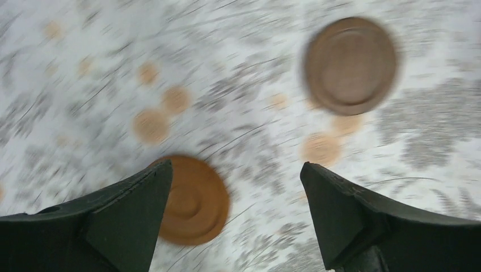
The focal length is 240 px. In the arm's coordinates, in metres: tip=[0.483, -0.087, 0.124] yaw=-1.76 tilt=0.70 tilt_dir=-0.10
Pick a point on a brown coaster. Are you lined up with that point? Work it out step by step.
Brown coaster: pixel (351, 59)
Where the gripper would land if it went straight down: (247, 138)
Error right in the image ≈ 0.099 m
Error up in the image ≈ 0.080 m
Image right, in the arm's axes = (cos(yaw), sin(yaw)) = (cos(-1.76), sin(-1.76)) = (-0.188, -0.982)
Image up, in the arm's axes = (-sin(yaw), cos(yaw)) = (0.982, -0.188)
Move = error right · image right + error up · image up = 0.099 · (-0.188, -0.982) + 0.080 · (0.982, -0.188) = (0.060, -0.112) m
Goal = tip + move = (0.483, -0.087) + (0.060, -0.112) = (0.543, -0.199) m
Distance to move = √(0.060² + (-0.112)²) = 0.127 m
Lined up (within 0.02 m)? 0.127 ≥ 0.02, so no
